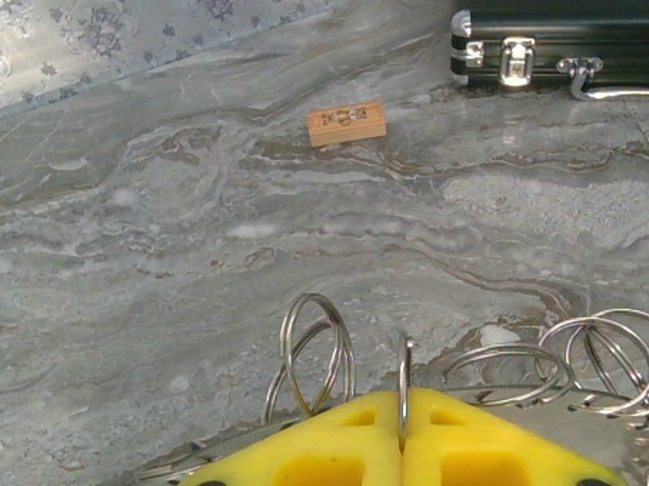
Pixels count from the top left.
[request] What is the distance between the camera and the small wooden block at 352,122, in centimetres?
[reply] 43.9 centimetres
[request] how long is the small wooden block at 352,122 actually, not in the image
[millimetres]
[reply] 58 millimetres
